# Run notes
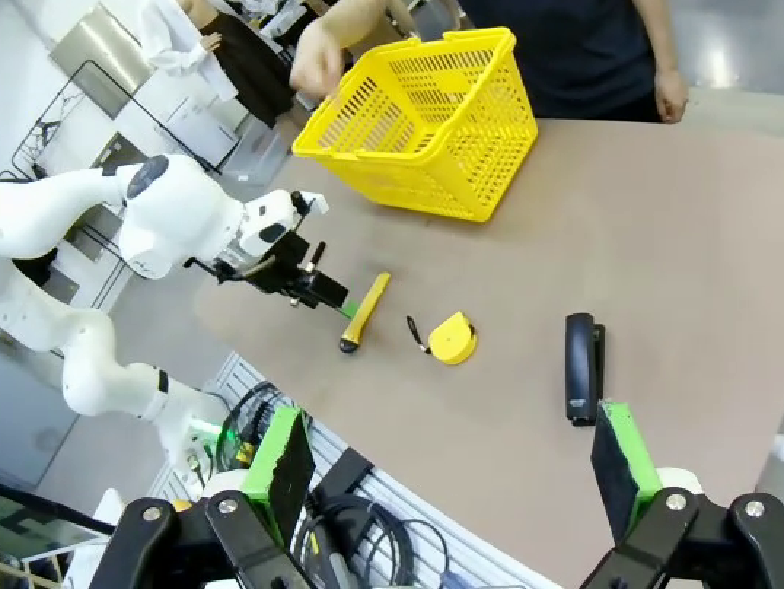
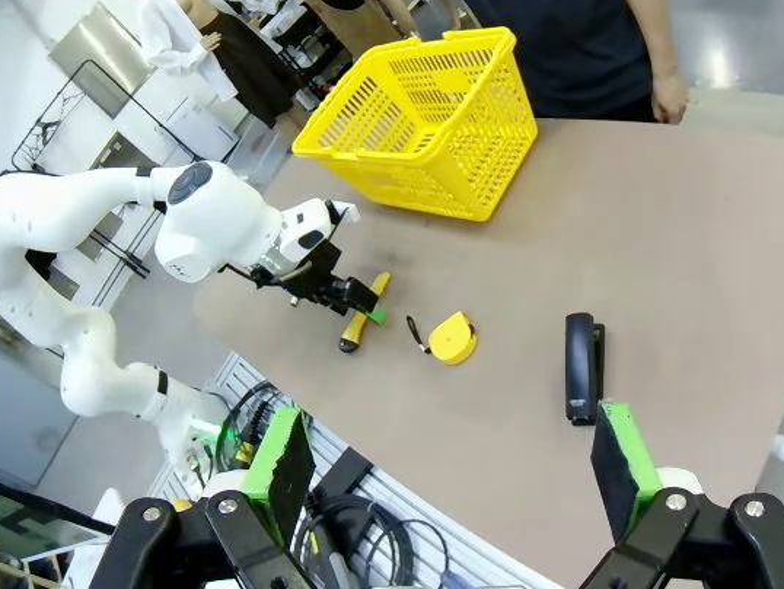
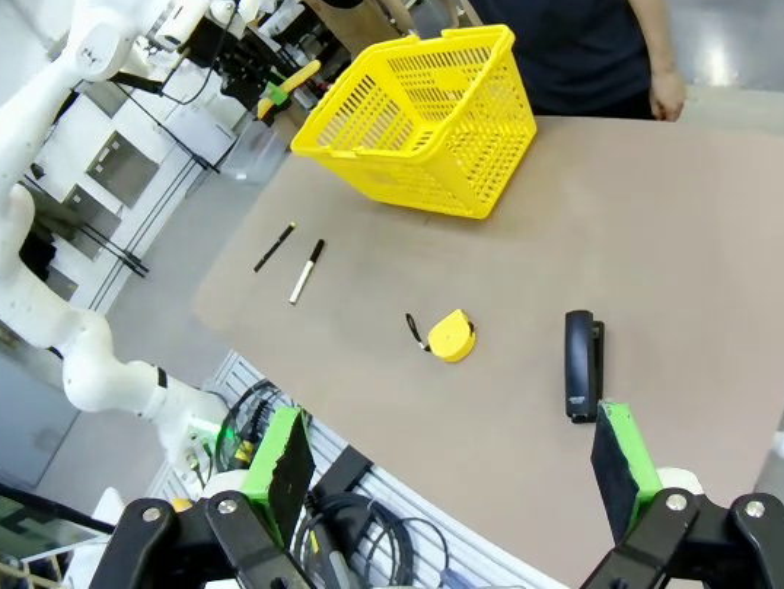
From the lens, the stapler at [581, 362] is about 52.7 centimetres away.
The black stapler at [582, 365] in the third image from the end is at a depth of 52.6 centimetres.
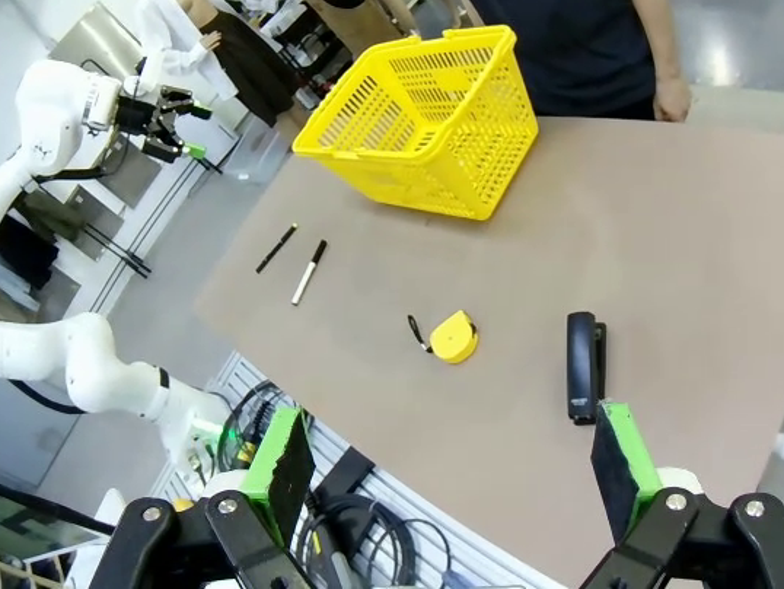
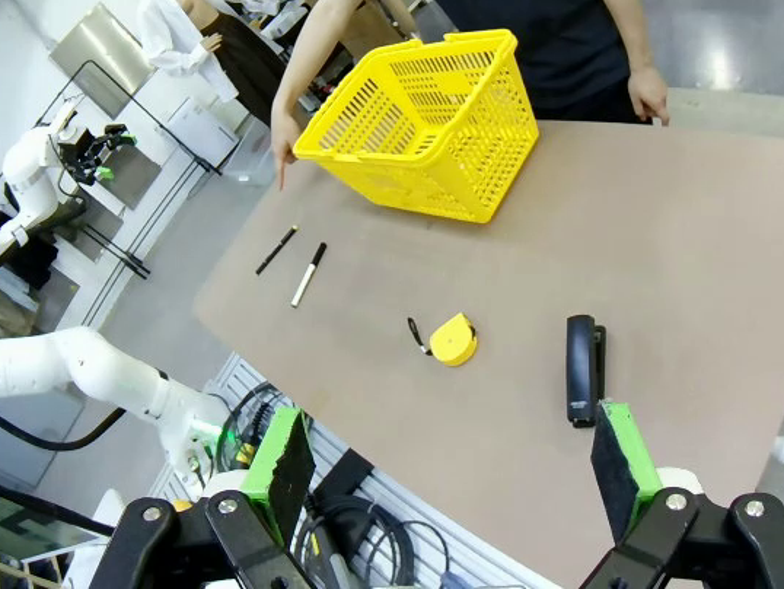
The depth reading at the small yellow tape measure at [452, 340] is 67.1 centimetres.
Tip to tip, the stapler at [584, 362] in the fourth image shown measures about 12.0 centimetres.
